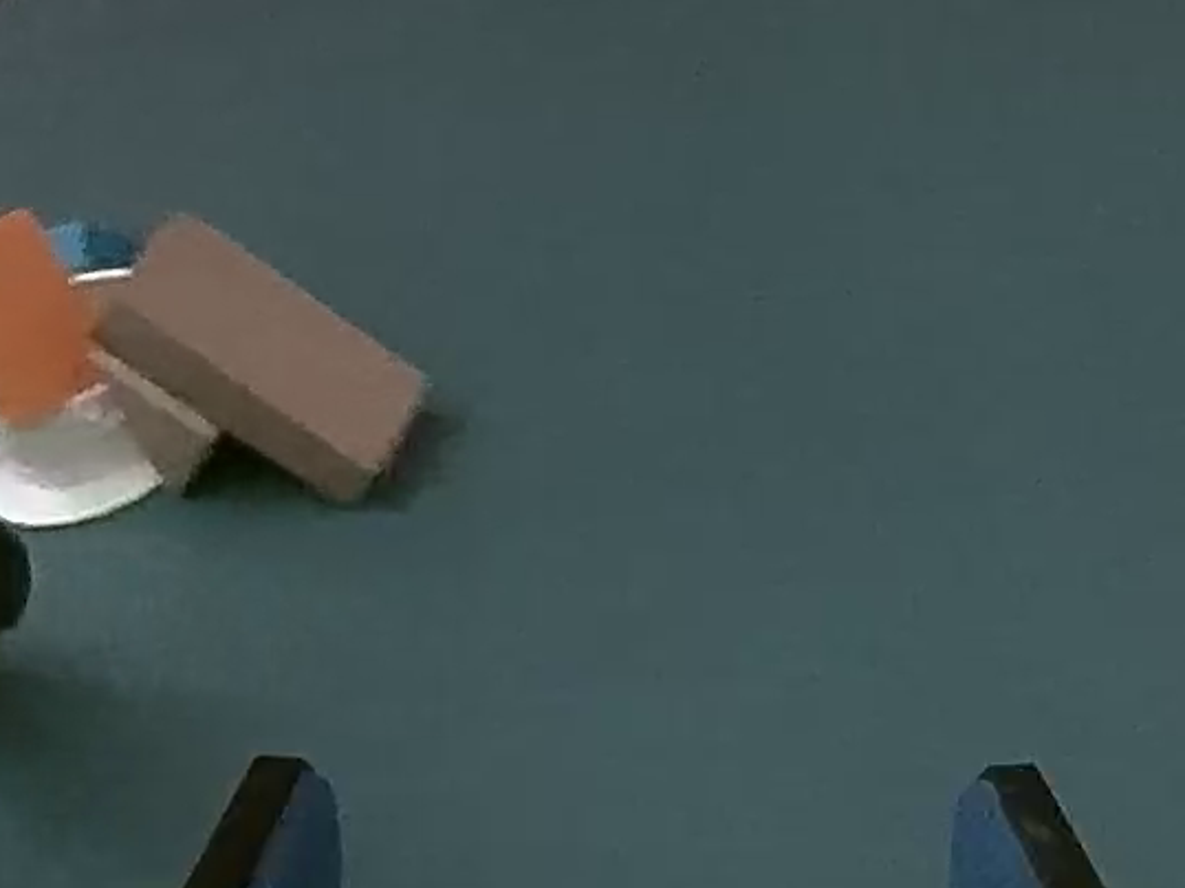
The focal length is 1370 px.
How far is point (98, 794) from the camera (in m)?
0.21
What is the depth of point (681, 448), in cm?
24.7
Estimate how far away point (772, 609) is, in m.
0.21
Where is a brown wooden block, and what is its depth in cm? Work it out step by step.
Pixel: (210, 325)
Edges: (133, 272), (396, 453)
Size in the image = √((396 − 133)² + (453 − 272)²) = 319 px
Real size ≈ 5.9 cm
Depth = focal length × real size / size in the image = 1370 × 5.9 / 319 = 25.3 cm
